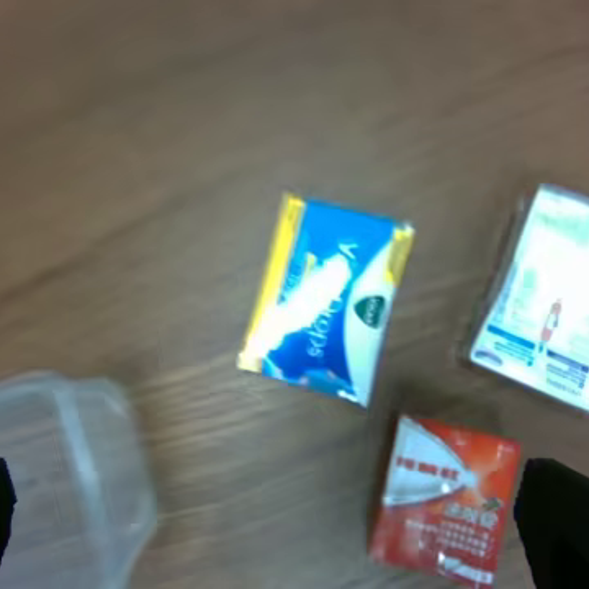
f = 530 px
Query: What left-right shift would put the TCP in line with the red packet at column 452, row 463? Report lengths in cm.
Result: 11.2 cm right or so.
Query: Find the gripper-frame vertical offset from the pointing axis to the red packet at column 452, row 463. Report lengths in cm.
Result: You'd move 14.7 cm down.
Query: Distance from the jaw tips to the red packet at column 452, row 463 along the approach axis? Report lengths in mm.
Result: Approx. 167 mm.
